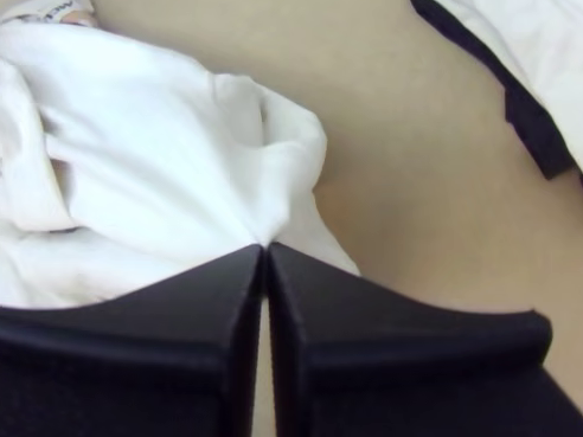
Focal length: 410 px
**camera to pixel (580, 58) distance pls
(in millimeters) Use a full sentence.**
Pixel (580, 58) has a depth from the camera of 212 millimeters.

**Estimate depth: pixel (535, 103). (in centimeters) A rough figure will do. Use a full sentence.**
The camera sees pixel (535, 103) at a depth of 26 centimeters.

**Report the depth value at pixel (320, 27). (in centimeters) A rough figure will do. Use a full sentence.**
The range from the camera to pixel (320, 27) is 31 centimeters.

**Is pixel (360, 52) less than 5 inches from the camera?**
no

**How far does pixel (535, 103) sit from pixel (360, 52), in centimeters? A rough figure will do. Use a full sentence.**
Measured in 3D, the distance from pixel (360, 52) to pixel (535, 103) is 15 centimeters.

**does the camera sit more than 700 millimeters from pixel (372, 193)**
no

